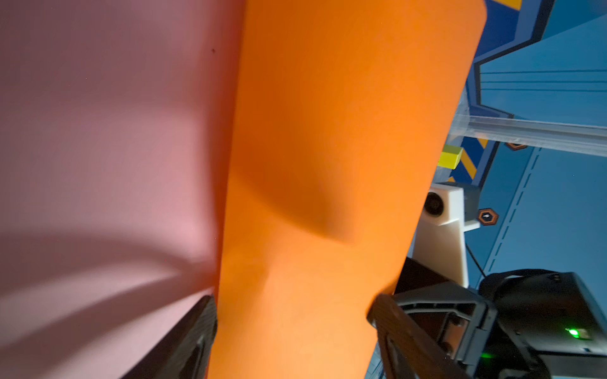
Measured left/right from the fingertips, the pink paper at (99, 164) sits 0.058 m left.
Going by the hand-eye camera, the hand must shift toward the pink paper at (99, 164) up.
